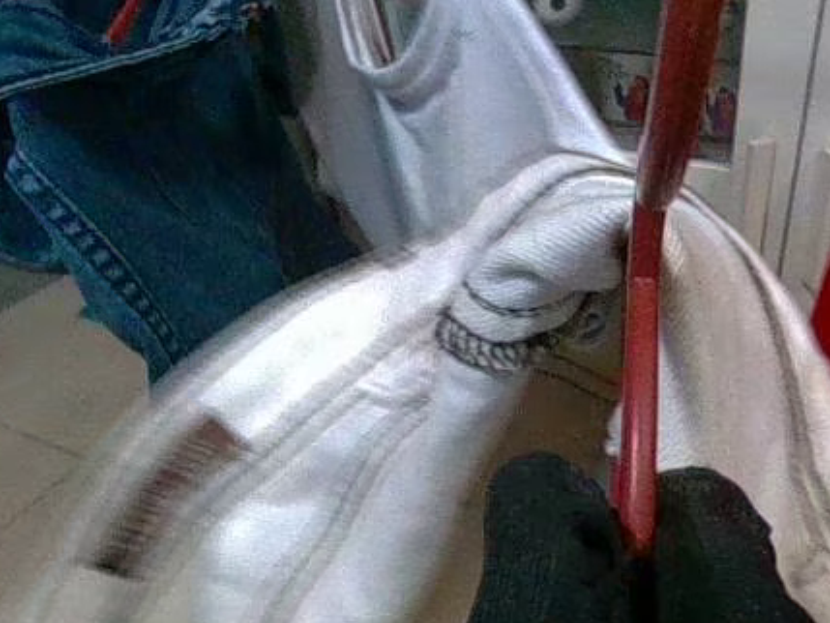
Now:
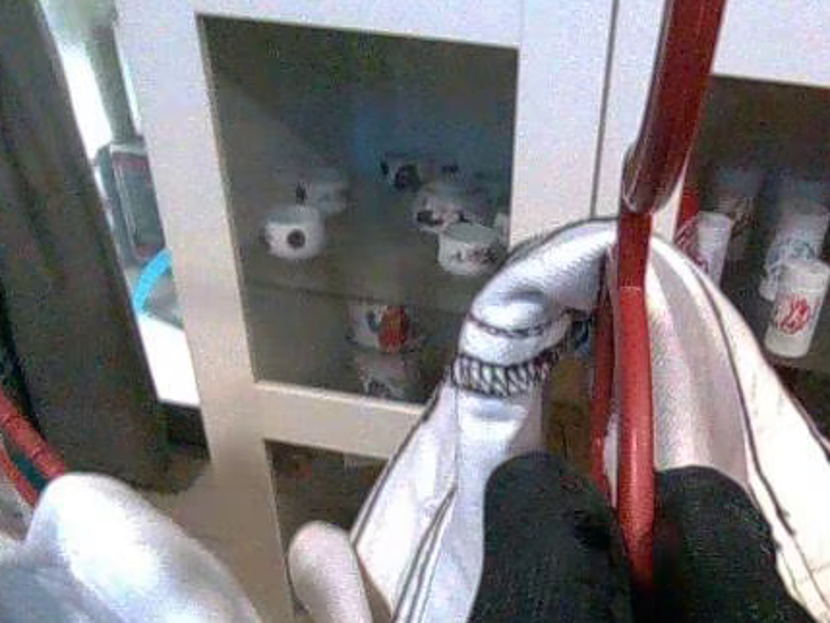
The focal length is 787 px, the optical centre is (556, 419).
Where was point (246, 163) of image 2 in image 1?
out of view
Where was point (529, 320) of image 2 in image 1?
moved
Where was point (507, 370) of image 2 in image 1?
moved
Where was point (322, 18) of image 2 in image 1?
out of view
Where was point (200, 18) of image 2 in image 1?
out of view
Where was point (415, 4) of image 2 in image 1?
out of view
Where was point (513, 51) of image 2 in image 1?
out of view
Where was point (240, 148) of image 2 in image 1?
out of view
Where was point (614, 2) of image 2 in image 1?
out of view
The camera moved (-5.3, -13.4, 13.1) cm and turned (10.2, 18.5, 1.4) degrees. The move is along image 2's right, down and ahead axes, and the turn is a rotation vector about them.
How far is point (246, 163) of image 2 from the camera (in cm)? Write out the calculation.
Same point in image 1: out of view, so can't triangulate
Depth ≈ 66.5 cm
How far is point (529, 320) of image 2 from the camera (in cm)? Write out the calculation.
Same point in image 1: it moved, so can't triangulate
Depth ≈ 12.7 cm
